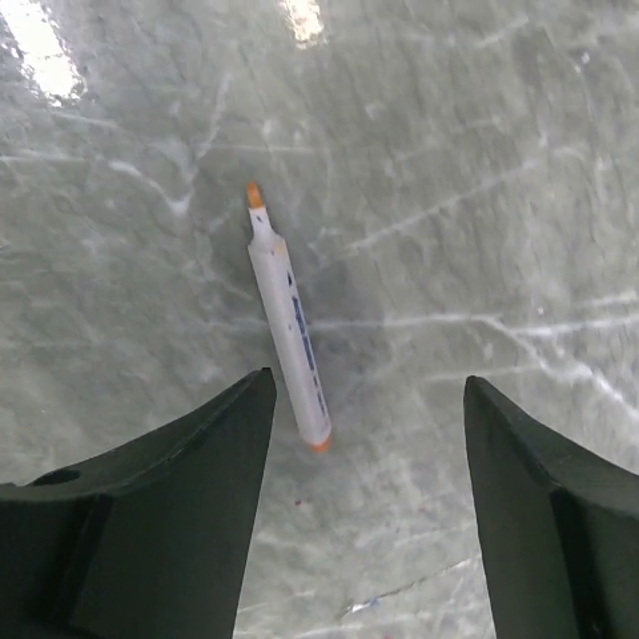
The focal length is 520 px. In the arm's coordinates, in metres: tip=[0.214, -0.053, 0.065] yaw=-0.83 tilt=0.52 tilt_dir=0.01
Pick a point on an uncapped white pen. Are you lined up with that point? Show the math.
Uncapped white pen: pixel (288, 321)
Where the gripper would land: (321, 299)
Gap right in the picture ≈ -0.013 m
Gap up in the picture ≈ -0.006 m
Picture right, in the arm's axes = (cos(yaw), sin(yaw)) = (cos(-0.83), sin(-0.83)) = (0.675, -0.738)
Picture up, in the arm's axes = (-sin(yaw), cos(yaw)) = (0.738, 0.675)
Move = gap right × picture right + gap up × picture up = -0.013 × (0.675, -0.738) + (-0.006) × (0.738, 0.675) = (-0.013, 0.006) m
Target = tip + move = (0.214, -0.053) + (-0.013, 0.006) = (0.201, -0.047) m
Length of the move = √((-0.013)² + 0.006²) = 0.014 m
Lined up (within 0.02 m)? 0.014 < 0.02, so yes
